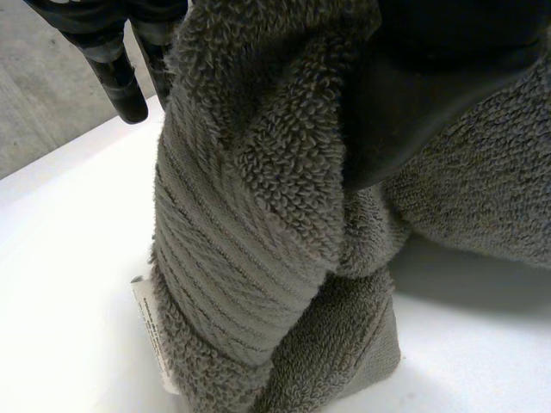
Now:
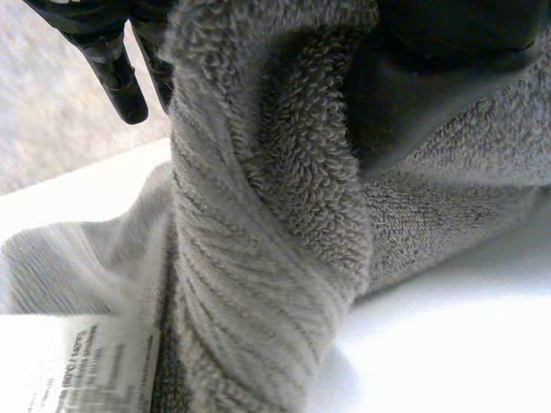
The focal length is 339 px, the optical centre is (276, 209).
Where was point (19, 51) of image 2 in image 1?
out of view
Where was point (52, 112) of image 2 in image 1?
out of view
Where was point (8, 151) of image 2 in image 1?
out of view
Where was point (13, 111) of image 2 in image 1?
out of view
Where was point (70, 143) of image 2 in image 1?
out of view
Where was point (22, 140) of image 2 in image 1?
out of view
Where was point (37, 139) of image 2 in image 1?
out of view
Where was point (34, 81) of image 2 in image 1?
out of view
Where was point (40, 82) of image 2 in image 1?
out of view
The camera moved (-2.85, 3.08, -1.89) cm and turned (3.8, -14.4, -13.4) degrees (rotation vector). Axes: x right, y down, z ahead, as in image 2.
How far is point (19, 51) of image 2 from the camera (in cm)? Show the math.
Match in image 1: out of view, so can't triangulate
Depth ≈ 53.0 cm
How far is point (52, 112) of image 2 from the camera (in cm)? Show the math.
Match in image 1: out of view, so can't triangulate
Depth ≈ 57.6 cm
